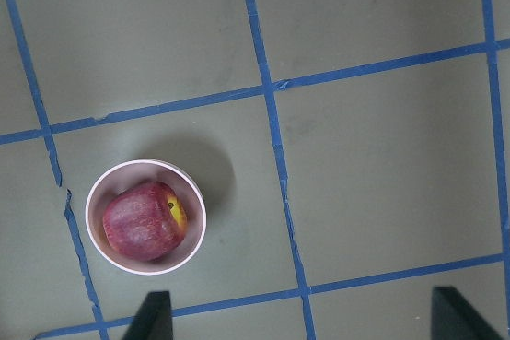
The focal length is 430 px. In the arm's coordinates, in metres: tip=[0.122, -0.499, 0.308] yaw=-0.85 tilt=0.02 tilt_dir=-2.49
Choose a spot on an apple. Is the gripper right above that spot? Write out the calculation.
Apple: pixel (141, 219)
Spot straight below the gripper: (280, 162)
Error right in the picture ~ -0.140 m
Error up in the picture ~ -0.046 m
Picture right, in the arm's axes = (cos(yaw), sin(yaw)) = (cos(-0.85), sin(-0.85)) = (0.660, -0.751)
Picture up, in the arm's axes = (-sin(yaw), cos(yaw)) = (0.751, 0.660)
Move = error right * picture right + error up * picture up = -0.140 * (0.660, -0.751) + (-0.046) * (0.751, 0.660) = (-0.127, 0.075) m
Goal = tip + move = (0.122, -0.499) + (-0.127, 0.075) = (-0.005, -0.424) m
Distance to move = sqrt((-0.127)**2 + 0.075**2) = 0.147 m
Lined up (within 0.02 m)? 0.147 >= 0.02, so no
